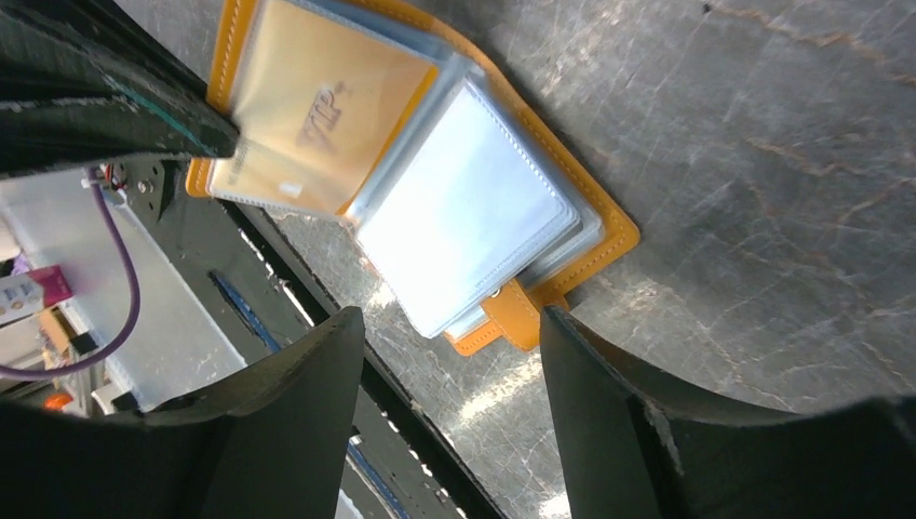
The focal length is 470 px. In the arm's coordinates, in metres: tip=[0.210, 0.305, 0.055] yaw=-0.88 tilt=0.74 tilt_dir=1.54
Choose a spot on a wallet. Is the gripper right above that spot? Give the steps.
Wallet: pixel (395, 143)
Spot straight below the gripper: (491, 286)
Gap right in the image ≈ -0.046 m
Gap up in the image ≈ 0.046 m
Image right, in the arm's axes = (cos(yaw), sin(yaw)) = (cos(-0.88), sin(-0.88)) = (0.637, -0.771)
Image up, in the arm's axes = (-sin(yaw), cos(yaw)) = (0.771, 0.637)
Move = gap right × image right + gap up × image up = -0.046 × (0.637, -0.771) + 0.046 × (0.771, 0.637) = (0.006, 0.065) m
Goal = tip + move = (0.210, 0.305) + (0.006, 0.065) = (0.216, 0.370) m
Distance to move = √(0.006² + 0.065²) = 0.065 m
Lined up (within 0.02 m)? 0.065 ≥ 0.02, so no
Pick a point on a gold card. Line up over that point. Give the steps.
Gold card: pixel (328, 89)
Spot straight below the gripper: (491, 286)
Gap right in the image ≈ -0.050 m
Gap up in the image ≈ 0.066 m
Image right, in the arm's axes = (cos(yaw), sin(yaw)) = (cos(-0.88), sin(-0.88)) = (0.637, -0.771)
Image up, in the arm's axes = (-sin(yaw), cos(yaw)) = (0.771, 0.637)
Move = gap right × image right + gap up × image up = -0.050 × (0.637, -0.771) + 0.066 × (0.771, 0.637) = (0.019, 0.081) m
Goal = tip + move = (0.210, 0.305) + (0.019, 0.081) = (0.229, 0.386) m
Distance to move = √(0.019² + 0.081²) = 0.083 m
Lined up before moving (within 0.02 m)? 0.083 ≥ 0.02, so no
